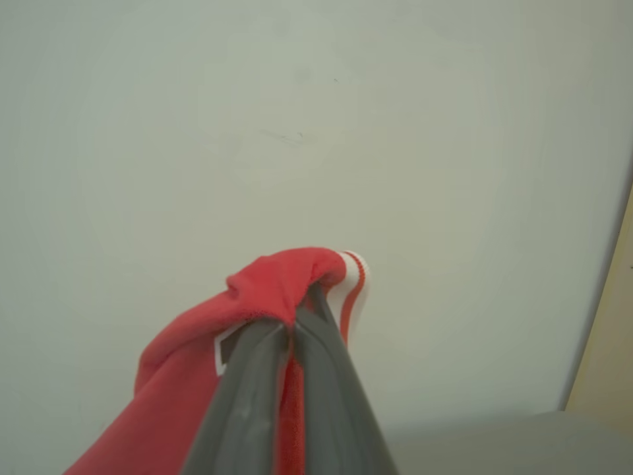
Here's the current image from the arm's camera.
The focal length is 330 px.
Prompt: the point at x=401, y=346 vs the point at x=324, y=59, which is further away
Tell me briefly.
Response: The point at x=401, y=346.

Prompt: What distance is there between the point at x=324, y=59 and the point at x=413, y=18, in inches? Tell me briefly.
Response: Roughly 6.5 inches in a straight line.

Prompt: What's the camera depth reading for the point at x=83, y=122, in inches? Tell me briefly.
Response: 15.5 inches from the camera.

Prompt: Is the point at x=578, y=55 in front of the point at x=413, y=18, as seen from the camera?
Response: no

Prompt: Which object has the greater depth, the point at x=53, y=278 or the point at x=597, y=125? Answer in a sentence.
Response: I think the point at x=597, y=125.

